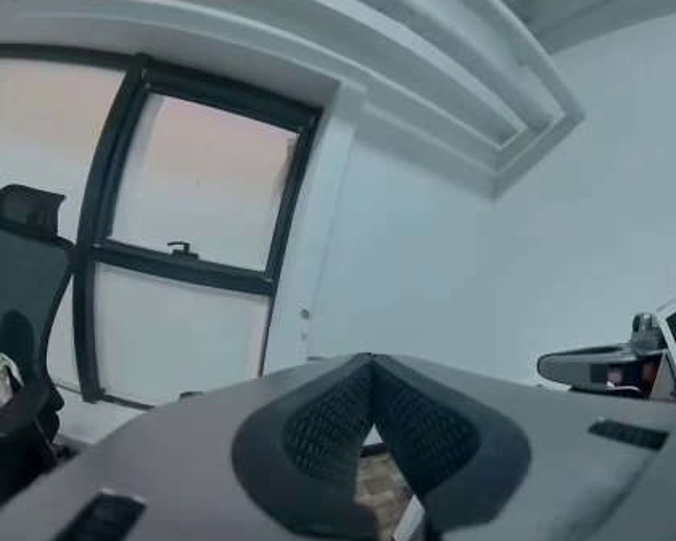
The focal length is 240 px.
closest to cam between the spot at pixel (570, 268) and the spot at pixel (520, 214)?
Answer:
Closer: the spot at pixel (570, 268)
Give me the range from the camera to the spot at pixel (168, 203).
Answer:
1001 mm, roughly.
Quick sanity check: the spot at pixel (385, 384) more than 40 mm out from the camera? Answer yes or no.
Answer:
Yes.
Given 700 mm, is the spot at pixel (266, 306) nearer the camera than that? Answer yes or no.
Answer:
No.
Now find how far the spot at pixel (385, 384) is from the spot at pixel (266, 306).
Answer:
Best guess: 1190 mm.
